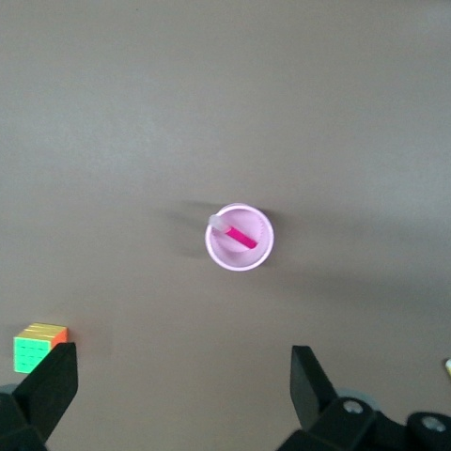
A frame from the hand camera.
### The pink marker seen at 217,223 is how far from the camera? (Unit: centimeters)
roughly 48.0 cm

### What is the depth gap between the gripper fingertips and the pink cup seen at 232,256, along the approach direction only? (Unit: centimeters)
roughly 39.4 cm

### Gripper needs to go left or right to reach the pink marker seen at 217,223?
right

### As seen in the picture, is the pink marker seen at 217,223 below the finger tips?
no

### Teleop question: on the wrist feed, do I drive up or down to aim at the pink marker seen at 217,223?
up

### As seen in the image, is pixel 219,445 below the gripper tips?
yes

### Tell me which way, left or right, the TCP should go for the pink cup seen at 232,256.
right

